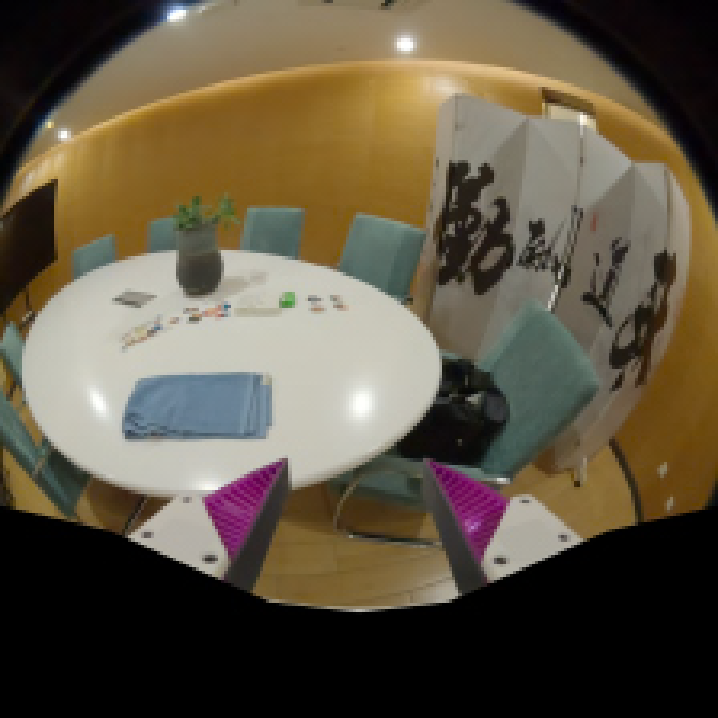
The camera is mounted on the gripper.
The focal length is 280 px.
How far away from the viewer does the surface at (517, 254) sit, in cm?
133.0 centimetres
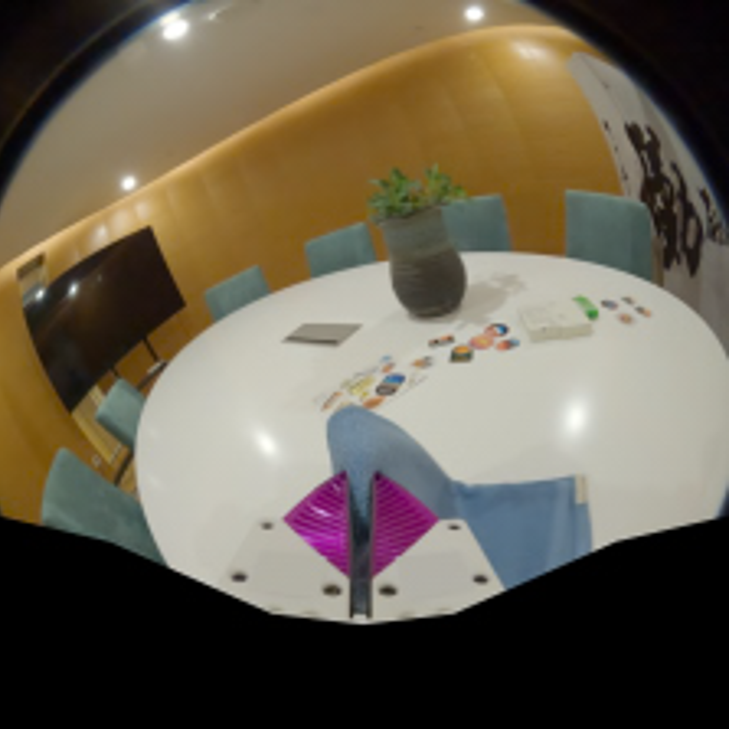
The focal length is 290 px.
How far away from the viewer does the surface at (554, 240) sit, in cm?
194.5 centimetres
